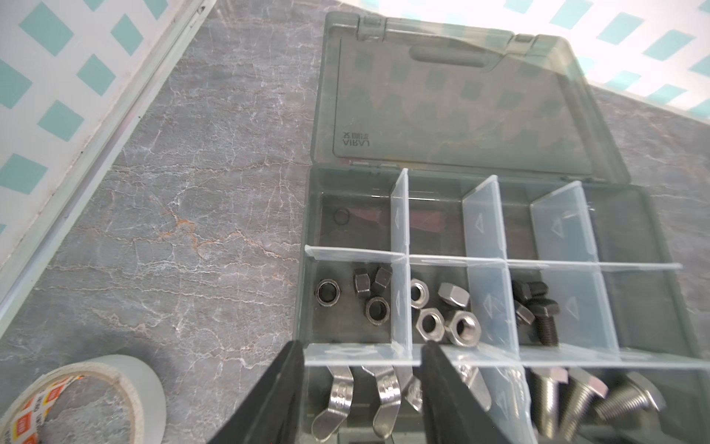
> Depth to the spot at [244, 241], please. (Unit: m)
0.224
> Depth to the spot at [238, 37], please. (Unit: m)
0.285
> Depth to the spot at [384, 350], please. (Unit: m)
0.181
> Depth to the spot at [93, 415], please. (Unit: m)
0.180
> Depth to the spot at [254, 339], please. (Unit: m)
0.203
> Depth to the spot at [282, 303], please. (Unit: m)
0.212
